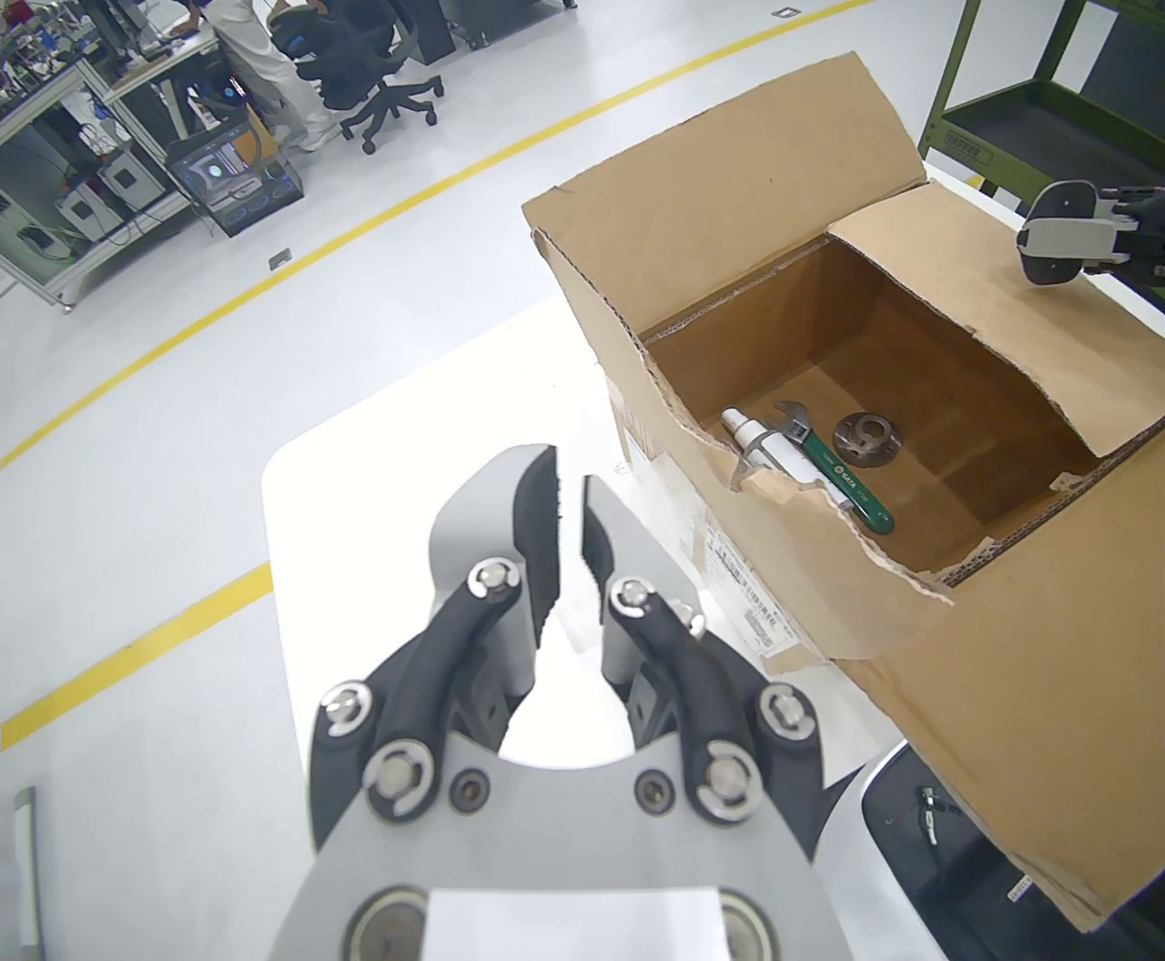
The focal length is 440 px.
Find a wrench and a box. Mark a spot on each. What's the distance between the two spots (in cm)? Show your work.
Wrench: pixel (795, 425), depth ≈ 42.0 cm
Box: pixel (774, 245), depth ≈ 32.0 cm
Gap across the image ≈ 13.9 cm
Depth gap = 42.0 − 32.0 = 10.0 cm
Straight-line distance = √(gap across the image² + depth gap²) = √(13.9² + 10.0²) = 17.1 cm
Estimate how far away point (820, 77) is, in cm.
31.5
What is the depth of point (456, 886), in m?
0.051
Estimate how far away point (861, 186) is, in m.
0.321
